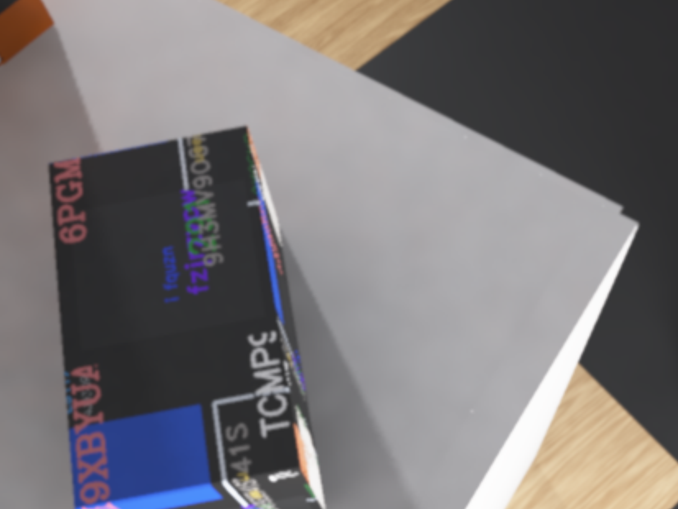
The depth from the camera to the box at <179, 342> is 32.9 centimetres.
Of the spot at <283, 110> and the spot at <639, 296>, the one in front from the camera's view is the spot at <283, 110>.
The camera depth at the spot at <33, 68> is 47.1 centimetres.
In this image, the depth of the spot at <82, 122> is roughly 45.7 centimetres.
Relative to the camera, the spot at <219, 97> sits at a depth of 45.7 centimetres.
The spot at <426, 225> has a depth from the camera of 42.5 centimetres.
